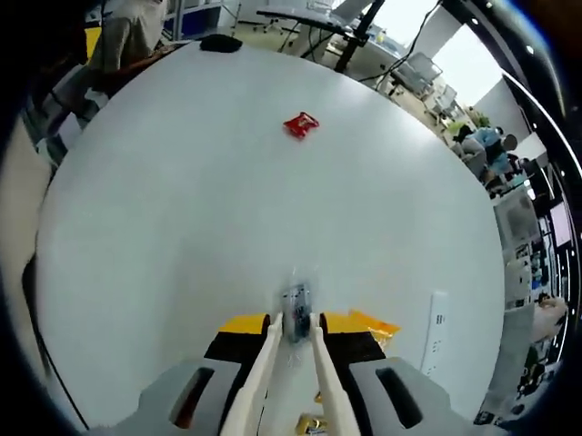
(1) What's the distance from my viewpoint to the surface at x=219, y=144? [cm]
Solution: 18.0
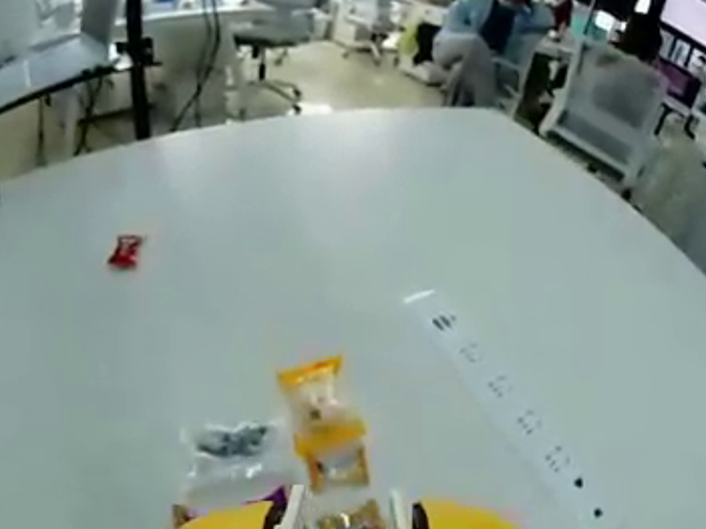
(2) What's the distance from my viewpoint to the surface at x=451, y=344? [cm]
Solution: 38.4
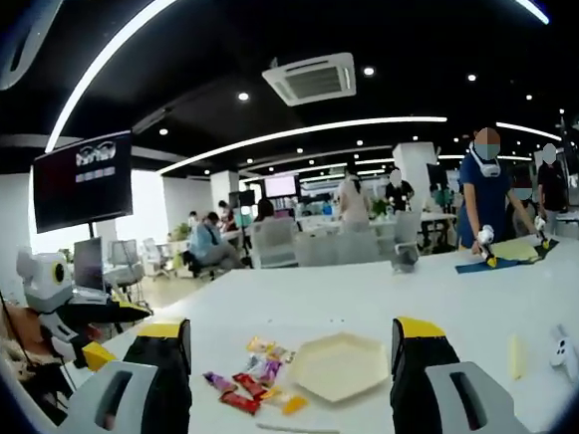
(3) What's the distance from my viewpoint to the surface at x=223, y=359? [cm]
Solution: 42.4
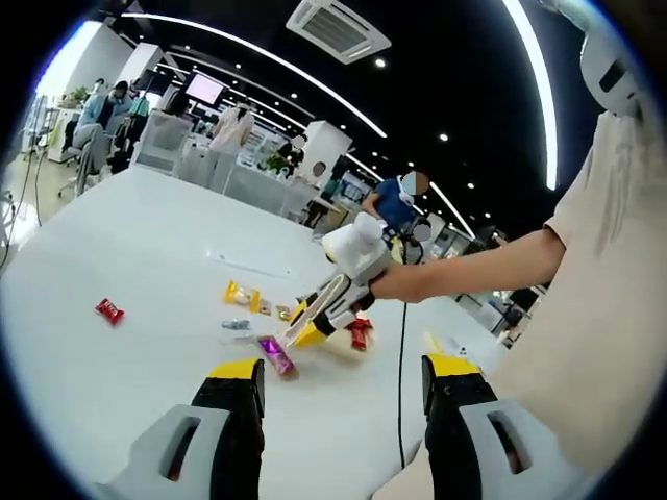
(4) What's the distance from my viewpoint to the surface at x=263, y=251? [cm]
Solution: 65.9
